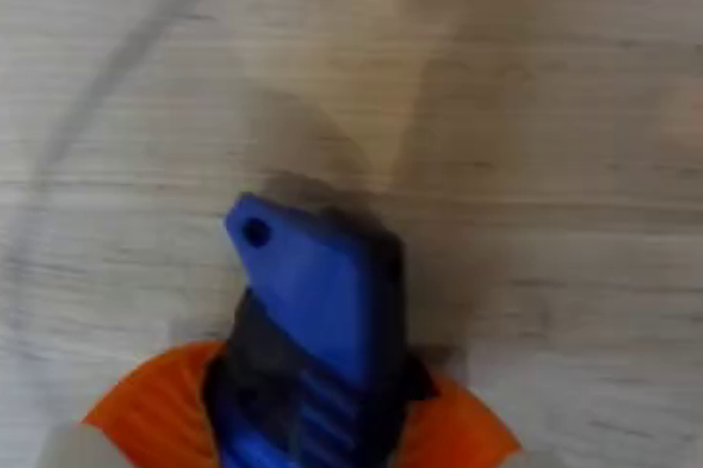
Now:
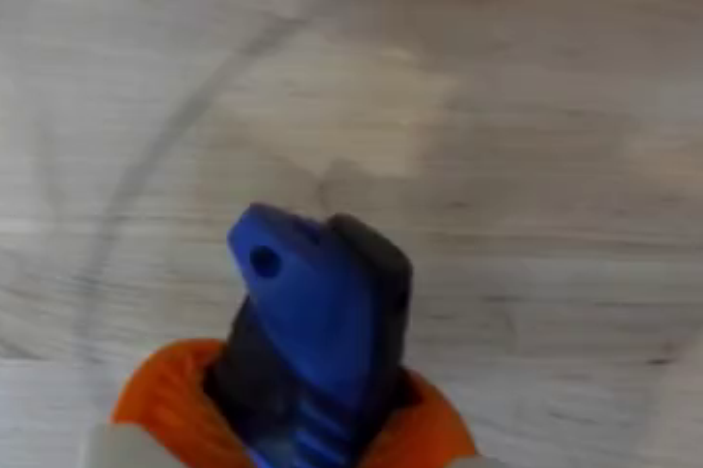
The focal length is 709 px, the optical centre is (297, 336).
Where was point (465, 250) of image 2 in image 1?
[490, 221]
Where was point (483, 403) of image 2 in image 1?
[508, 411]
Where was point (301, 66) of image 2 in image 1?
out of view
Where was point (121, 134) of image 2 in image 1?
[46, 74]
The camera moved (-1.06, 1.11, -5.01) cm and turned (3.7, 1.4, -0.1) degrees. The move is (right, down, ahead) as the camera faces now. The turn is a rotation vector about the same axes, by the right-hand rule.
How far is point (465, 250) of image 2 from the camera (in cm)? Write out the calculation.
In image 1: (490, 221)
Lens distortion: small
Corrected for the turn = (490, 221) rotated by (-3.7, -1.4, 0.1) degrees = (470, 268)
Disparity in y = 268 - 250 = 18 px
Pixels from centre = 268 - 336 = -68 px
Depth = (focal length * move down - pixels from centre * move ahead) / disparity = (709 * 1.11 - (-68) * (-5.01)) / 18 = (786.99 - 340.68) / 18 = 446.31 / 18 = 24.8 cm
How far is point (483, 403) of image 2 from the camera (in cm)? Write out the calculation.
In image 1: (508, 411)
Lens distortion: small
Corrected for the turn = (508, 411) rotated by (-3.7, -1.4, 0.1) degrees = (491, 457)
Disparity in y = 457 - 403 = 54 px
Pixels from centre = 457 - 336 = 121 px
Depth = (focal length * move down - pixels from centre * move ahead) / disparity = (709 * 1.11 - 121 * (-5.01)) / 54 = (786.99 - (-606.21)) / 54 = 1393.2 / 54 = 25.8 cm
